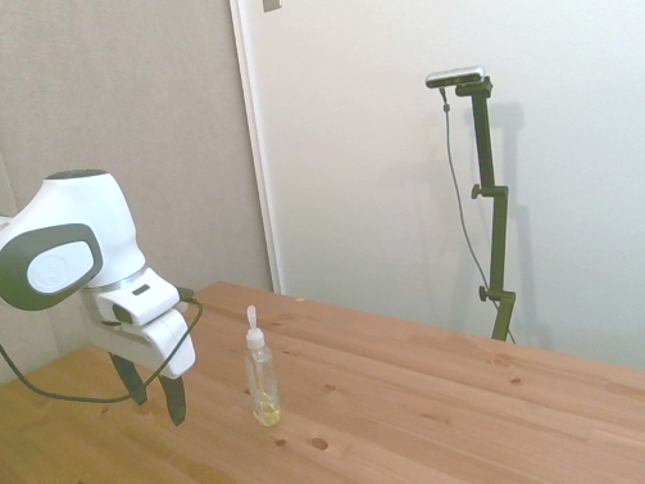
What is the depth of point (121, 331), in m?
0.655
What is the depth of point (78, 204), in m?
0.562
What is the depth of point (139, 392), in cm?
72.9
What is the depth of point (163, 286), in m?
0.616
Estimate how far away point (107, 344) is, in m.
0.692
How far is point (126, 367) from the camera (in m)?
0.710
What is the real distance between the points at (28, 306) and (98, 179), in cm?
15.5
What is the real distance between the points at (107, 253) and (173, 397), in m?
0.211
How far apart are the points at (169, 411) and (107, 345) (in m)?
0.125
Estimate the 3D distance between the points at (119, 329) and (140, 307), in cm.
9.6
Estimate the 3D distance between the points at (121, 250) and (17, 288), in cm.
12.2
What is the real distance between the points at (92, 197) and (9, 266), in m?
0.114
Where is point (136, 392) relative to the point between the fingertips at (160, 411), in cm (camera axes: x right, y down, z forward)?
-3.9, -2.2, 1.5
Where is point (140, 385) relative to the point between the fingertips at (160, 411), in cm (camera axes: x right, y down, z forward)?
-3.4, -3.0, 1.9
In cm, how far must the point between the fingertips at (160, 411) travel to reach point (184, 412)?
5.0
